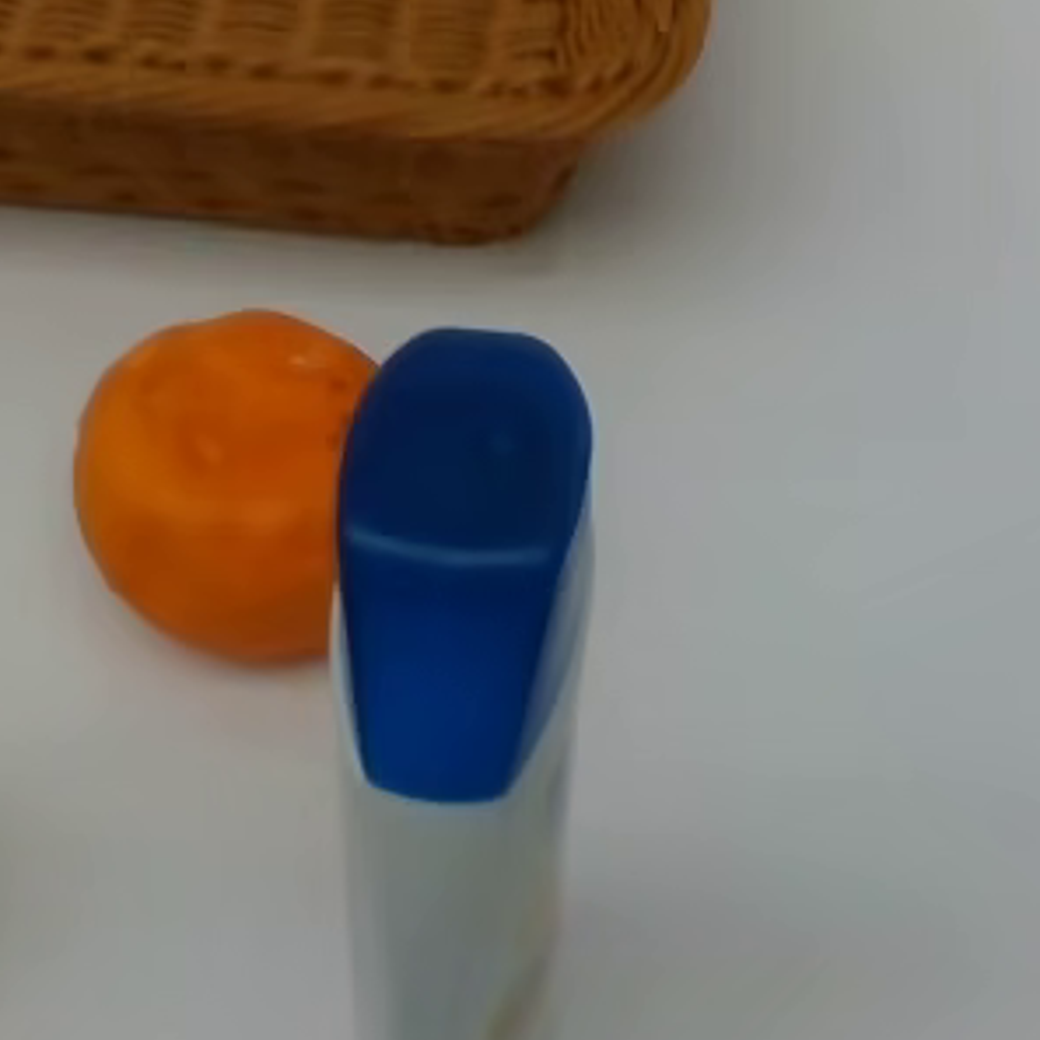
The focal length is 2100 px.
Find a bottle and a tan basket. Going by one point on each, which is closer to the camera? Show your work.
Bottle: at (460, 621), depth ≈ 26.3 cm
Tan basket: at (334, 19), depth ≈ 55.8 cm
Depths: 26.3 < 55.8
Closer to the camera: bottle
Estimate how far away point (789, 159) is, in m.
0.546
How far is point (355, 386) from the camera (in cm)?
43.3
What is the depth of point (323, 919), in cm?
41.3
